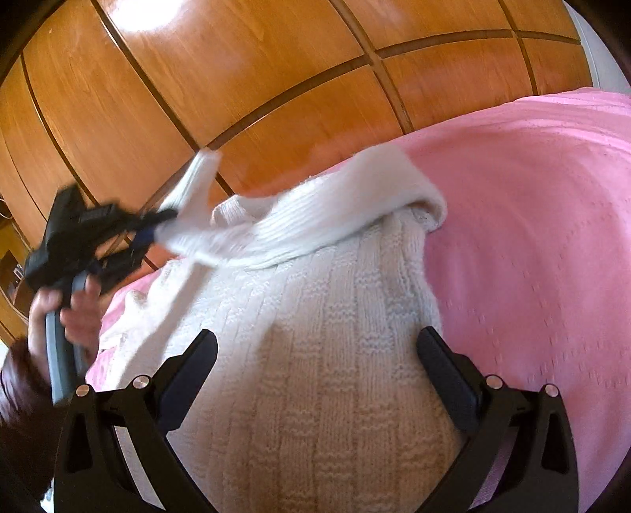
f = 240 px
- Is the spot at x=322, y=122 nearer than 20 cm to the camera or not?
(A) Yes
(B) No
- B
- Give me the range from the camera to the spot at x=373, y=94.
(A) 36.8 cm
(B) 77.3 cm
- A
- Which one is more in the foreground, the spot at x=454, y=124 or the spot at x=113, y=276?
(A) the spot at x=113, y=276
(B) the spot at x=454, y=124
- A
